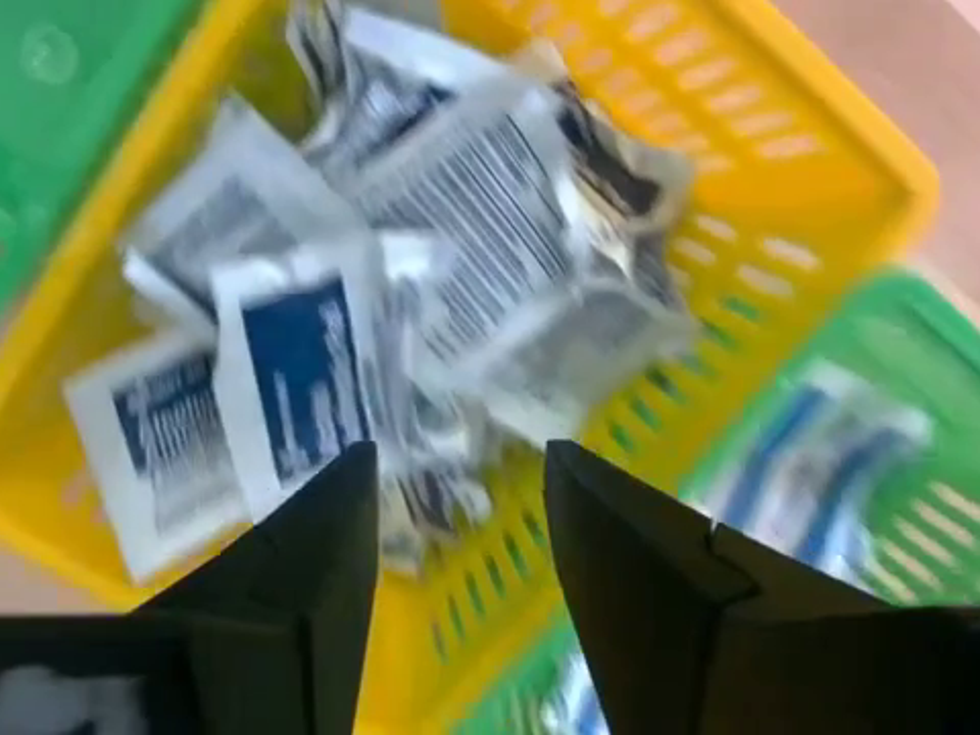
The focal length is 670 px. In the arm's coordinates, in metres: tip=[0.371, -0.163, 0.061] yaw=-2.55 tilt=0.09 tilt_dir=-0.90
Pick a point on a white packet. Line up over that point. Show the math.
White packet: at (141, 401)
Where the gripper would land: (465, 417)
Offset right in the picture ≈ -0.059 m
Offset up in the picture ≈ 0.009 m
Picture right, in the arm's axes = (cos(yaw), sin(yaw)) = (cos(-2.55), sin(-2.55)) = (-0.830, -0.558)
Picture up, in the arm's axes = (-sin(yaw), cos(yaw)) = (0.558, -0.830)
Move = offset right × picture right + offset up × picture up = -0.059 × (-0.830, -0.558) + 0.009 × (0.558, -0.830) = (0.054, 0.025) m
New position = tip + move = (0.371, -0.163) + (0.054, 0.025) = (0.425, -0.138) m
Distance to move = √(0.054² + 0.025²) = 0.060 m
Lined up to begin with (within 0.02 m)? 0.060 ≥ 0.02, so no
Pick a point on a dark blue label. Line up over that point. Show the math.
Dark blue label: at (297, 325)
Where the gripper would land: (465, 417)
Offset right in the picture ≈ -0.030 m
Offset up in the picture ≈ 0.024 m
Picture right, in the arm's axes = (cos(yaw), sin(yaw)) = (cos(-2.55), sin(-2.55)) = (-0.830, -0.558)
Picture up, in the arm's axes = (-sin(yaw), cos(yaw)) = (0.558, -0.830)
Move = offset right × picture right + offset up × picture up = -0.030 × (-0.830, -0.558) + 0.024 × (0.558, -0.830) = (0.038, -0.003) m
New position = tip + move = (0.371, -0.163) + (0.038, -0.003) = (0.409, -0.166) m
Distance to move = √(0.038² + (-0.003)²) = 0.038 m
Lined up to begin with (within 0.02 m)? 0.038 ≥ 0.02, so no
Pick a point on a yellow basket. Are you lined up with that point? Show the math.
Yellow basket: at (705, 72)
Where the gripper would land: (465, 417)
Offset right in the picture ≈ 0.043 m
Offset up in the picture ≈ 0.068 m
Picture right, in the arm's axes = (cos(yaw), sin(yaw)) = (cos(-2.55), sin(-2.55)) = (-0.830, -0.558)
Picture up, in the arm's axes = (-sin(yaw), cos(yaw)) = (0.558, -0.830)
Move = offset right × picture right + offset up × picture up = 0.043 × (-0.830, -0.558) + 0.068 × (0.558, -0.830) = (0.002, -0.080) m
New position = tip + move = (0.371, -0.163) + (0.002, -0.080) = (0.373, -0.243) m
Distance to move = √(0.002² + (-0.080)²) = 0.080 m
Lined up (within 0.02 m)? 0.080 ≥ 0.02, so no
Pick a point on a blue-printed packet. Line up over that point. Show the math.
Blue-printed packet: at (791, 493)
Where the gripper would land: (465, 417)
Offset right in the picture ≈ 0.084 m
Offset up in the picture ≈ -0.026 m
Picture right, in the arm's axes = (cos(yaw), sin(yaw)) = (cos(-2.55), sin(-2.55)) = (-0.830, -0.558)
Picture up, in the arm's axes = (-sin(yaw), cos(yaw)) = (0.558, -0.830)
Move = offset right × picture right + offset up × picture up = 0.084 × (-0.830, -0.558) + (-0.026) × (0.558, -0.830) = (-0.084, -0.025) m
New position = tip + move = (0.371, -0.163) + (-0.084, -0.025) = (0.287, -0.188) m
Distance to move = √((-0.084)² + (-0.025)²) = 0.088 m
Lined up to begin with (within 0.02 m)? 0.088 ≥ 0.02, so no
